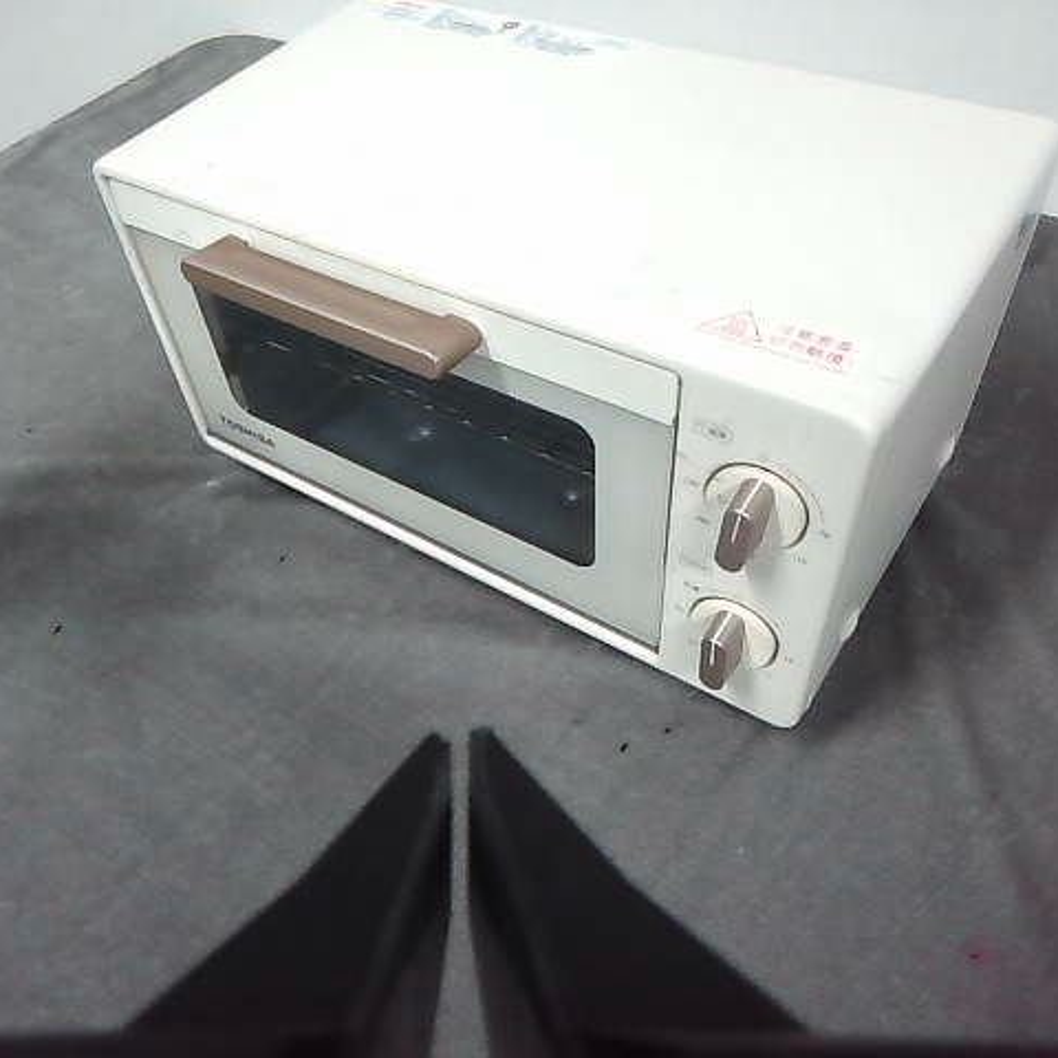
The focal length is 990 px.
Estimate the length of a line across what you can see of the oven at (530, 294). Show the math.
Actual size ≈ 26.8 cm
Opposite edges: (408, 546), (652, 47)
Size in pixels = √((652 - 408)² + (546 - 47)²) = 555 px
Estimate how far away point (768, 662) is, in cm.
39.5
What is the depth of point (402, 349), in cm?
36.8
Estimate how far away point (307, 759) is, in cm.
46.8
